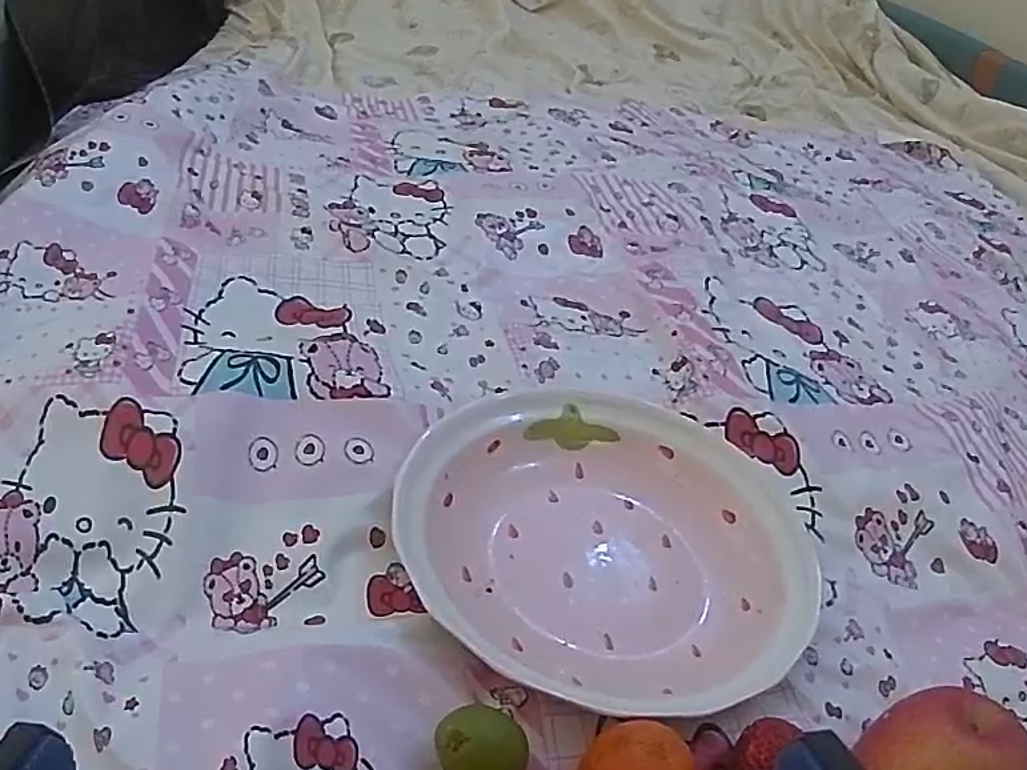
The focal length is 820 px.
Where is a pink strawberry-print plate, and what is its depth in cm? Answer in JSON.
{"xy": [597, 542], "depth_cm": 38.7}
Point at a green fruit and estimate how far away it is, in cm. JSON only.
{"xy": [478, 741], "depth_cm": 26.9}
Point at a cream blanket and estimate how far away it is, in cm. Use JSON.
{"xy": [678, 8], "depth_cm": 123.7}
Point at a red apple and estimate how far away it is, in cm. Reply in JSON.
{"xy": [951, 760], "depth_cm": 22.9}
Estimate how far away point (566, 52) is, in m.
1.073
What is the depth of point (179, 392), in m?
0.389
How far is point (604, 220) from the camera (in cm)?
61.3
